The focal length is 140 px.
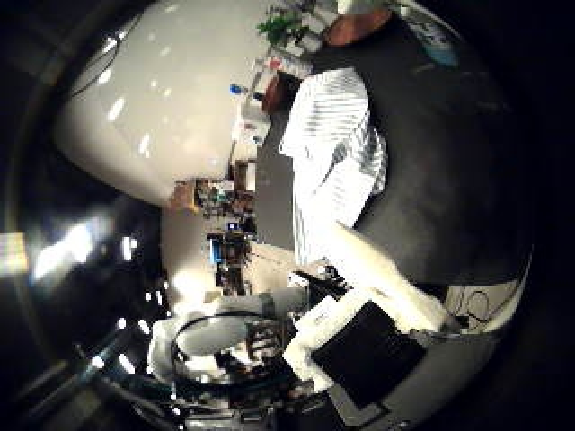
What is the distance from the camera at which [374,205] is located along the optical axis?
0.656 feet

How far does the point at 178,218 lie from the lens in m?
4.638

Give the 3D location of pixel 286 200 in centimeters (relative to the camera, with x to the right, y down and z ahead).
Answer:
(0.0, -4.2, 46.7)

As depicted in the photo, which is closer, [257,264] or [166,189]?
[166,189]

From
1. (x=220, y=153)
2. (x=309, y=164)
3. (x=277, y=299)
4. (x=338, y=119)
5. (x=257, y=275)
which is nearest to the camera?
(x=338, y=119)

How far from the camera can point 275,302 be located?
405 mm

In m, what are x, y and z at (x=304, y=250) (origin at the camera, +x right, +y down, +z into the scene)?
(0.042, 0.088, 0.309)

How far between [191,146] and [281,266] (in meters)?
2.170

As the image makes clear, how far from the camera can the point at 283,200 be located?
0.495 m

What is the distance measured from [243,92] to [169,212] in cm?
617.5

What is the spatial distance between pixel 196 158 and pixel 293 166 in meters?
1.668

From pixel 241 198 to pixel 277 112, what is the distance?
1.143 m

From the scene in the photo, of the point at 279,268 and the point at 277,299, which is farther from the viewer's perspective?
the point at 279,268

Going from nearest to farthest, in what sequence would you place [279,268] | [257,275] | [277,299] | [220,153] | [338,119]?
[338,119], [277,299], [220,153], [279,268], [257,275]

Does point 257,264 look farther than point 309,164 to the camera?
Yes

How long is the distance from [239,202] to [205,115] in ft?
3.339

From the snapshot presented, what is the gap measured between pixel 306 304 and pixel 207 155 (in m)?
1.763

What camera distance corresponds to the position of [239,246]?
464.2cm

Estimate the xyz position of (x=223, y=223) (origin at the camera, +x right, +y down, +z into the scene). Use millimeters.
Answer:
(-2496, 441, 5130)

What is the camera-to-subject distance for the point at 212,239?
4456mm

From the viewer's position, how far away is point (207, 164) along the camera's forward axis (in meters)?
1.635

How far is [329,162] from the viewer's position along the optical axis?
228 mm

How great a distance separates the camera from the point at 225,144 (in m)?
1.279
